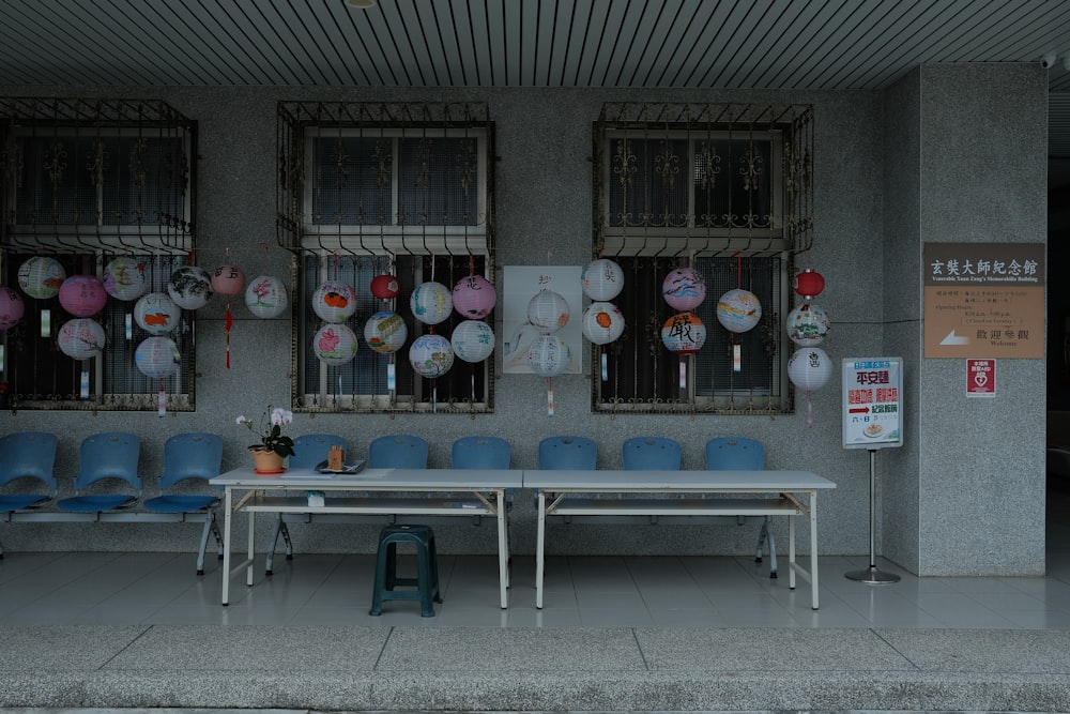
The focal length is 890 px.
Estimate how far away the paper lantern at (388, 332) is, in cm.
623.8
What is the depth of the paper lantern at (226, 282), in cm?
629.7
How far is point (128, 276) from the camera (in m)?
6.270
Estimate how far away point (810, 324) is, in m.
6.141
